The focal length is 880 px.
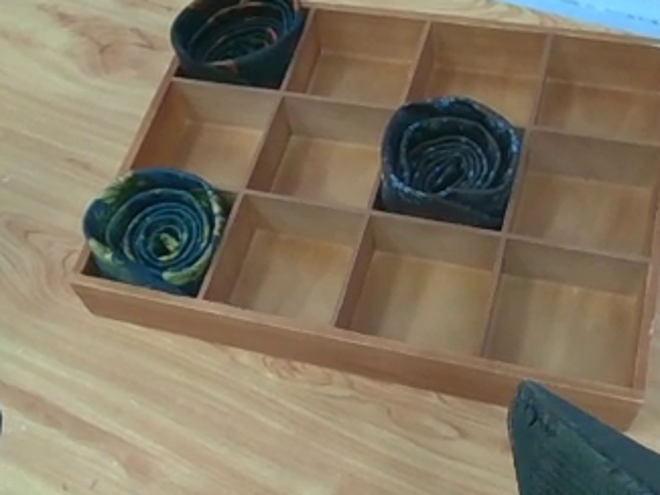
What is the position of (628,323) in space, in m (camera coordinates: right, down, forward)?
(0.179, 0.046, 0.537)

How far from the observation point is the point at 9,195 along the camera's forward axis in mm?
647

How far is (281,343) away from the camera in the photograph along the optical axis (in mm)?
535

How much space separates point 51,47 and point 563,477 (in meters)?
0.69

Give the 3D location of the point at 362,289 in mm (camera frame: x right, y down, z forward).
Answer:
(20, 27, 567)

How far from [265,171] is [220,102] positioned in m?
0.07

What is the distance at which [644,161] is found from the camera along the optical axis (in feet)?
1.86

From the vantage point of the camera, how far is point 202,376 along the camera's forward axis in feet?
1.81

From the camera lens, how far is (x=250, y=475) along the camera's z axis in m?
0.52

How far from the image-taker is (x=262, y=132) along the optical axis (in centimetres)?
59.8

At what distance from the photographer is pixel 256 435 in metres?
0.53

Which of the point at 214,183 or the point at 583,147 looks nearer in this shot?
the point at 583,147

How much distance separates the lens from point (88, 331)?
0.58 m

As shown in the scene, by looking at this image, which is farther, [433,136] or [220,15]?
[220,15]

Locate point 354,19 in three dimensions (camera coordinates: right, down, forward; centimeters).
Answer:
(1.7, -16.6, 64.5)

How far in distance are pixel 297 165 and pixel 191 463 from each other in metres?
0.22

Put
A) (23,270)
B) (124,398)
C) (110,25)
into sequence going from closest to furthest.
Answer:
(124,398), (23,270), (110,25)

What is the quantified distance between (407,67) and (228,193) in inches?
7.19

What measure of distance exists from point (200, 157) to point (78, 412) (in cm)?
20.4

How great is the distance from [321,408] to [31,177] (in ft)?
0.97

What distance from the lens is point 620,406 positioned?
0.48 meters

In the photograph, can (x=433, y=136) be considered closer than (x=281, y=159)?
Yes

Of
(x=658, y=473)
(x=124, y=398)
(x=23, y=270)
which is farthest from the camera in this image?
(x=23, y=270)
